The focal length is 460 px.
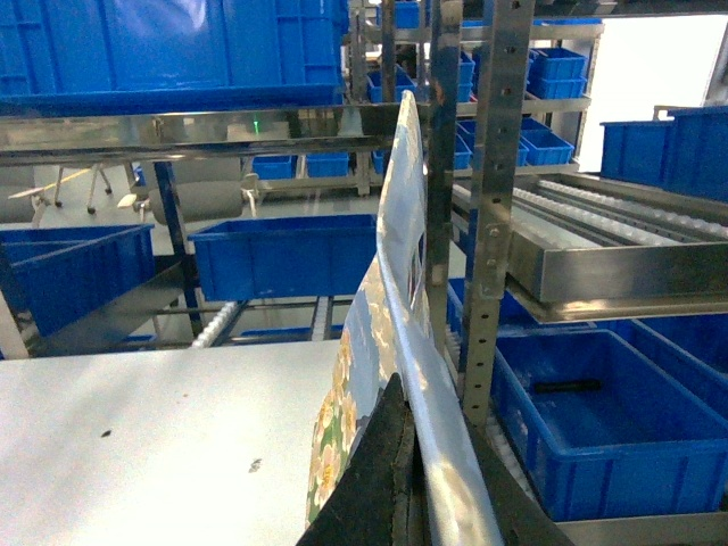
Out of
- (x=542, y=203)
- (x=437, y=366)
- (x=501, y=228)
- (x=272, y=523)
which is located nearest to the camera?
(x=437, y=366)

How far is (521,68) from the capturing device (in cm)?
57.6

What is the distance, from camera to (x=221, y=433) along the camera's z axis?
0.548 metres

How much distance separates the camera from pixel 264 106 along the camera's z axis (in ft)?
1.918

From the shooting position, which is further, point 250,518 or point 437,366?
point 250,518

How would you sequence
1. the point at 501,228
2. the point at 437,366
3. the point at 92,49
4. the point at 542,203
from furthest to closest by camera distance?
the point at 542,203
the point at 501,228
the point at 92,49
the point at 437,366

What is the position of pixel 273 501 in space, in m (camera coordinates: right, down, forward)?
(-0.103, 0.225, 0.465)

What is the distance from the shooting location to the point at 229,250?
1094 mm

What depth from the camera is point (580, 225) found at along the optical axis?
92.2 cm

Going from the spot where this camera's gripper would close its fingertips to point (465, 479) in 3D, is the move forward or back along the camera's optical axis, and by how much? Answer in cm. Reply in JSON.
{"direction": "back", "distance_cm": 3.2}

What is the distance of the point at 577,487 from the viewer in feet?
2.654

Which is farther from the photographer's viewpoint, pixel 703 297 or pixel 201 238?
pixel 201 238

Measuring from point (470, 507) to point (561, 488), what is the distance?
34.79 inches

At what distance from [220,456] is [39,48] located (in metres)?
0.520

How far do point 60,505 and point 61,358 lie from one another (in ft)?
0.989

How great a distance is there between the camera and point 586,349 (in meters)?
1.199

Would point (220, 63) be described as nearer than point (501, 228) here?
Yes

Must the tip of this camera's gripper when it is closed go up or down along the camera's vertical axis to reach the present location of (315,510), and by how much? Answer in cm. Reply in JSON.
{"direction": "down", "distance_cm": 6.3}

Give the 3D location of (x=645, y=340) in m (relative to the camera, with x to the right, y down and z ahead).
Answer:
(0.717, 0.157, 1.208)

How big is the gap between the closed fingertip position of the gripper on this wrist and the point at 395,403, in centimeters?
1.8

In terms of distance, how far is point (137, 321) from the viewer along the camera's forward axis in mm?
1092

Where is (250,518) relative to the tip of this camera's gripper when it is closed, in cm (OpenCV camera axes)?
(-13.1, 21.1, 34.8)

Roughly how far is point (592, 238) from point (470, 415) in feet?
1.324

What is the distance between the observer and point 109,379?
0.652m

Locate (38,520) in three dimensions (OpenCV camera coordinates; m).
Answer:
(-0.335, 0.238, 0.452)

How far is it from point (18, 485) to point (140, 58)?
500mm

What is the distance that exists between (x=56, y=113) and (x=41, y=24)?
0.099 meters
